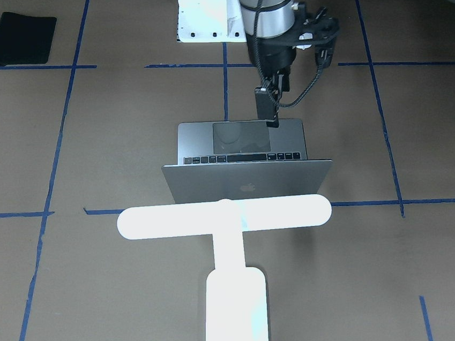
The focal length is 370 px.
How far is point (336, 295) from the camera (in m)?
0.769
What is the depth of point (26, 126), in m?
0.895
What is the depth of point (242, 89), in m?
0.967
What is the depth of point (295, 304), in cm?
75.7
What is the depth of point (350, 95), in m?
0.974
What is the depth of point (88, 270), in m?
0.769
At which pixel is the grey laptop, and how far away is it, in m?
(224, 159), 0.875 m
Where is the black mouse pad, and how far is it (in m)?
(19, 39), 1.002 m
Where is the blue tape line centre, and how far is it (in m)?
(225, 88), 0.965 m
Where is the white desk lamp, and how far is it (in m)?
(237, 312), 0.427 m
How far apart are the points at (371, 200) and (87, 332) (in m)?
0.658
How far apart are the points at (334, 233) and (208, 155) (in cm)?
33.9
